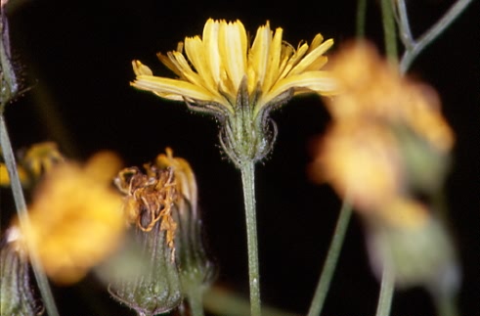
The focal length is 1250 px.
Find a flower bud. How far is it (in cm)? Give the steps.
Location: (188, 228)
Opposite edges: (168, 148), (199, 294)
Size in pixels = sqrt((199 - 168)^2 + (294 - 148)^2) = 149 px
Physical size: about 1.6 cm
Distance = focal length * physical size / size in pixels = 1250 * 1.6 / 149 = 13.4 cm
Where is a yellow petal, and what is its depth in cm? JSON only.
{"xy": [175, 89], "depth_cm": 12.2}
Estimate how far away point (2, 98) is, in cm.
12.0
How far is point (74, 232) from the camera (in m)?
0.171
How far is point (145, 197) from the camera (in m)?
0.129
